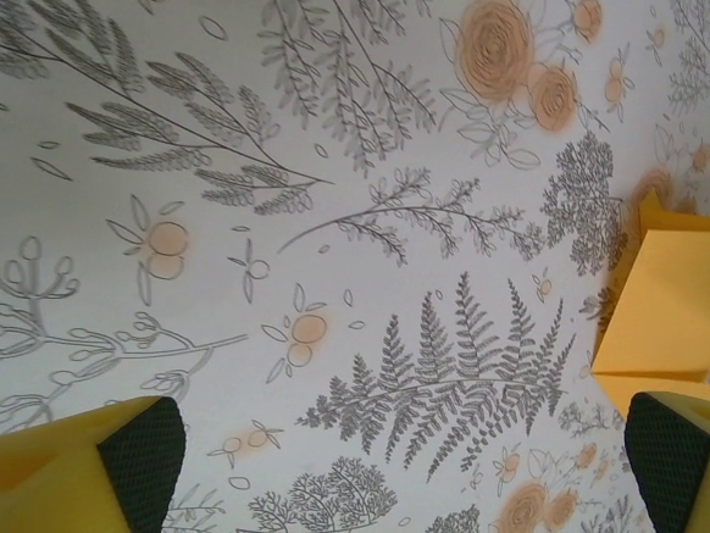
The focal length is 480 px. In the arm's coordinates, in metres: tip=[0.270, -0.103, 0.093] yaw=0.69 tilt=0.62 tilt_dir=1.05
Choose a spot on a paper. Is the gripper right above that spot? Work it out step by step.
Paper: pixel (683, 312)
Where the gripper would land: (267, 296)
Error right in the picture ≈ 0.229 m
Error up in the picture ≈ -0.054 m
Picture right, in the arm's axes = (cos(yaw), sin(yaw)) = (cos(0.69), sin(0.69)) = (0.771, 0.637)
Picture up, in the arm's axes = (-sin(yaw), cos(yaw)) = (-0.637, 0.771)
Move = error right * picture right + error up * picture up = 0.229 * (0.771, 0.637) + (-0.054) * (-0.637, 0.771) = (0.211, 0.104) m
Target = tip + move = (0.270, -0.103) + (0.211, 0.104) = (0.481, 0.001) m
Distance to move = sqrt(0.211^2 + 0.104^2) = 0.235 m
Lined up (within 0.02 m)? 0.235 >= 0.02, so no
